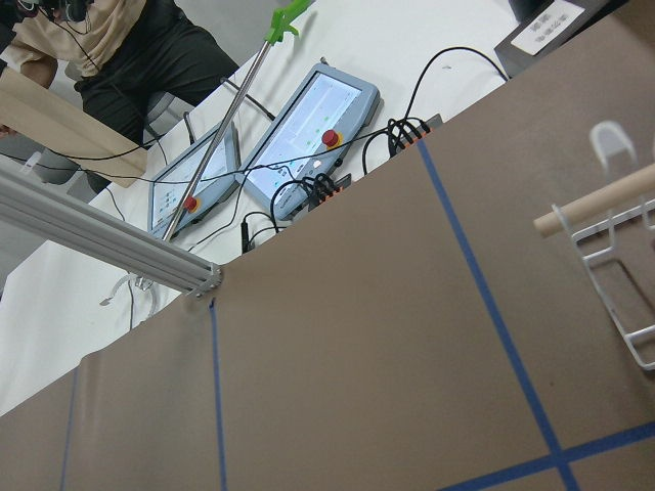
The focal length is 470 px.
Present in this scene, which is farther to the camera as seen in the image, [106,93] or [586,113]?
[106,93]

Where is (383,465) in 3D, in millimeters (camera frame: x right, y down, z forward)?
(55, 225, 478)

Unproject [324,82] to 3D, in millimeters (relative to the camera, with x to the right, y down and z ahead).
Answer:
(-7, -317, 927)

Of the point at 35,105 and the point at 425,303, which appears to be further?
the point at 35,105

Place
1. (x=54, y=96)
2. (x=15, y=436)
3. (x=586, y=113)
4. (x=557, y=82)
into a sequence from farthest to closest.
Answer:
(x=54, y=96) → (x=15, y=436) → (x=557, y=82) → (x=586, y=113)

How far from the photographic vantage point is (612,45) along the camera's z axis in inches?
19.87

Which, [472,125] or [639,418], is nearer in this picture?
[639,418]

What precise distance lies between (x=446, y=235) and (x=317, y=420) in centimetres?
26.0

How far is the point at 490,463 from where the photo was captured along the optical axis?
419 millimetres

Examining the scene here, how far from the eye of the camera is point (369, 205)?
0.628 metres

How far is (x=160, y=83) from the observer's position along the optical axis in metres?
1.553

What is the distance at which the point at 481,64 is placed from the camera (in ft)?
2.436

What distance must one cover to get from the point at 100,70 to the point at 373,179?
4.190ft

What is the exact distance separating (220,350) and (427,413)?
34.1 cm

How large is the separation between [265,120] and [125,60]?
28.89 inches

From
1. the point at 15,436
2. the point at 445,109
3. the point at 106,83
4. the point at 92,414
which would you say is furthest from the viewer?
the point at 106,83

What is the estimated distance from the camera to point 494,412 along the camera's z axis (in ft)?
1.421

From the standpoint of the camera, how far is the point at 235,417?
0.626 meters

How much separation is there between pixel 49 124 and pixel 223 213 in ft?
1.795

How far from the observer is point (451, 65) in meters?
0.780

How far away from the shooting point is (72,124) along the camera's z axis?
1.215 meters

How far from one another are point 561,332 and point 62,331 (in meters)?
1.267

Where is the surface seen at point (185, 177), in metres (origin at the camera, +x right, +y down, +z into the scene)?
(-0.341, -0.159, 1.128)
